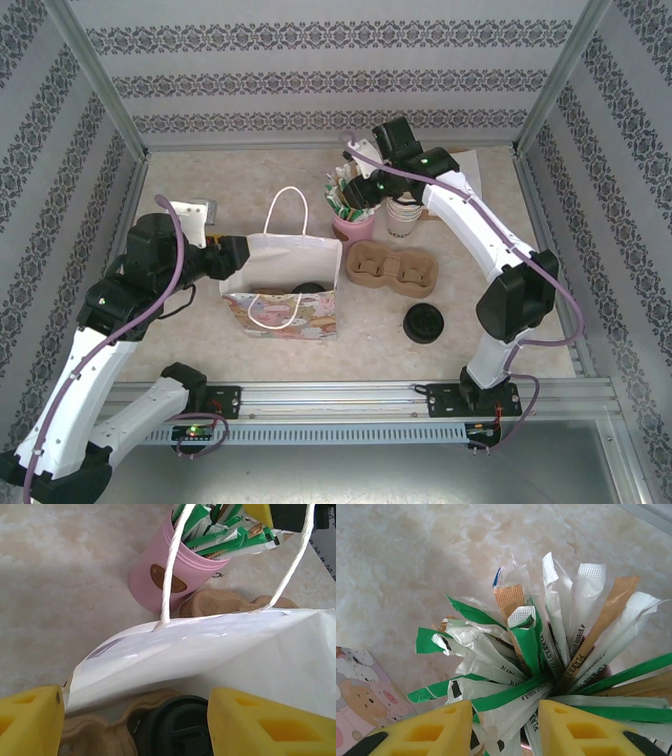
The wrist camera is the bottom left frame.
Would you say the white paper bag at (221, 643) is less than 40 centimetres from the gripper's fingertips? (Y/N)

Y.

